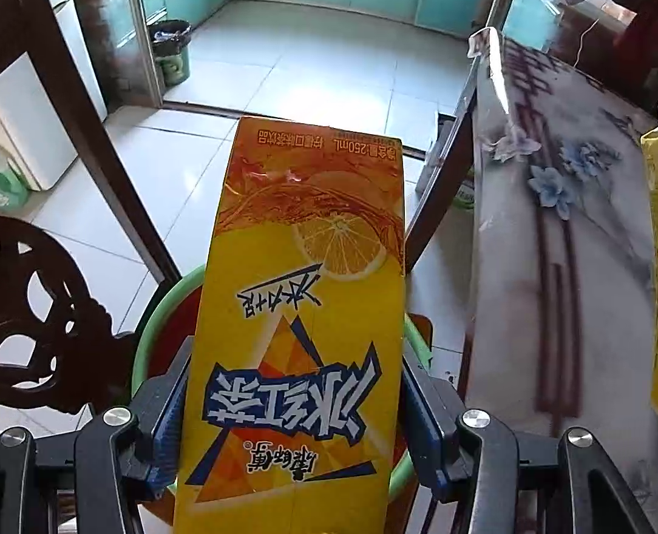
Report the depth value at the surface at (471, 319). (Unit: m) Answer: 0.284 m
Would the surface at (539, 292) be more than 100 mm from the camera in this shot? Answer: yes
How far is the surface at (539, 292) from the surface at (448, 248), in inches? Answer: 37.8 in
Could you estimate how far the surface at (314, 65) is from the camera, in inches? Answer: 66.8 in
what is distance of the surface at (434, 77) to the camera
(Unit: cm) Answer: 177.3 cm
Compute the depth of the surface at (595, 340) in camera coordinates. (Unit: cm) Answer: 23.6 cm
